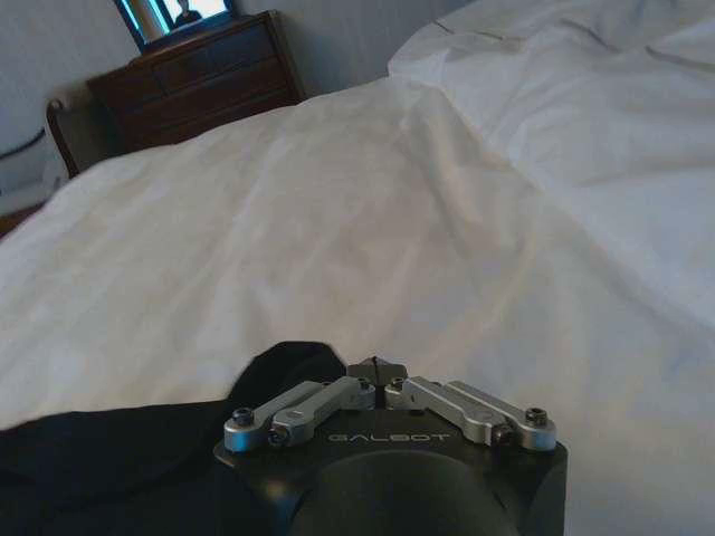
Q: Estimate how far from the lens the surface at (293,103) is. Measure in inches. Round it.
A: The surface at (293,103) has a depth from the camera of 104 in.
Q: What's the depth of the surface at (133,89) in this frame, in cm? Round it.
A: The camera is separated from the surface at (133,89) by 256 cm.
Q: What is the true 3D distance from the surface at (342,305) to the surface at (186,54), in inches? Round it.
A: The distance of the surface at (342,305) from the surface at (186,54) is about 104 in.
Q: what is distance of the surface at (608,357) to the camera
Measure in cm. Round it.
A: The surface at (608,357) sits 26 cm from the camera.
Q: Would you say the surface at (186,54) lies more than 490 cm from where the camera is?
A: no
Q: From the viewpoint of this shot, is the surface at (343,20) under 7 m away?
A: yes
